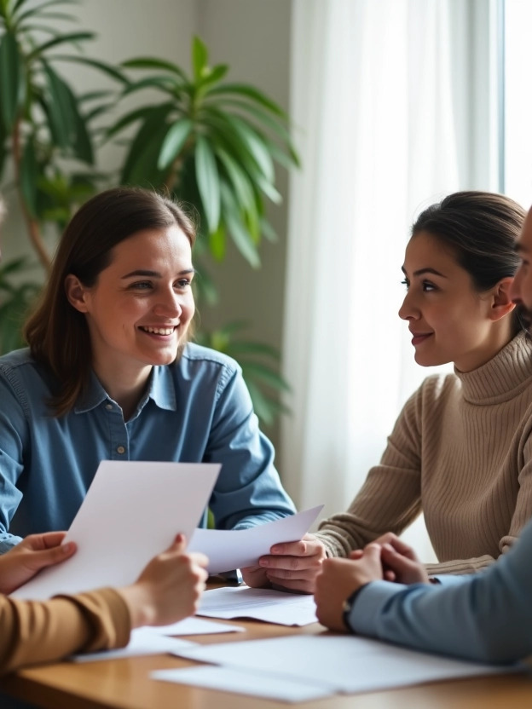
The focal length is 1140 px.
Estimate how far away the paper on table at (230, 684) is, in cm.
118.2
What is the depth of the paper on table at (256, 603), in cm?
166.9
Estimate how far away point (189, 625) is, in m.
1.50
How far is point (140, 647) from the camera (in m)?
1.38
